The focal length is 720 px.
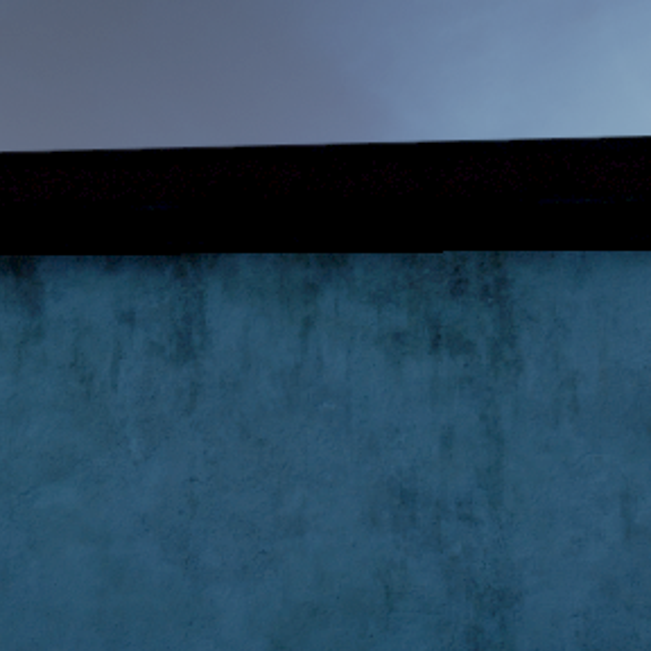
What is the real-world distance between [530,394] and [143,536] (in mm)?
1053

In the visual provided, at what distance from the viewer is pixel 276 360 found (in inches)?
77.0

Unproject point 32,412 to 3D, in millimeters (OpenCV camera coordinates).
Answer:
(-786, 227, 1838)

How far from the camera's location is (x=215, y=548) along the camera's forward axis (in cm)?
178

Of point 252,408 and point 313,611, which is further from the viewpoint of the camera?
point 252,408

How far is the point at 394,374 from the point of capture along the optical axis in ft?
6.48

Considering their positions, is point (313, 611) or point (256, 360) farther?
point (256, 360)

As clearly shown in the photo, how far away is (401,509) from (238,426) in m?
0.47

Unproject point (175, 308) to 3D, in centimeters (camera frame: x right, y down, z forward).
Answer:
(-41, -4, 197)

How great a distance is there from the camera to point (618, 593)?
185 centimetres

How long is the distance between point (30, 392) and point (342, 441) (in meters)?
0.85

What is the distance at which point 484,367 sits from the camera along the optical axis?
2.01 metres

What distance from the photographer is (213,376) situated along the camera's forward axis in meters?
1.92

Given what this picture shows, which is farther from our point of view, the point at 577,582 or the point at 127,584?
the point at 577,582

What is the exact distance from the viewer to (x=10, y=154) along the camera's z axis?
198 centimetres

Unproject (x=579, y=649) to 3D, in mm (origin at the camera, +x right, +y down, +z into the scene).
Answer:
(606, 791, 1797)

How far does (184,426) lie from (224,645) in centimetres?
58

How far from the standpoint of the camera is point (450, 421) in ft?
6.40

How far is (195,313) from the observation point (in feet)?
6.48

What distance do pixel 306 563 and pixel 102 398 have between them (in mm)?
691

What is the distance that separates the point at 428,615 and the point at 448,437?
45 cm
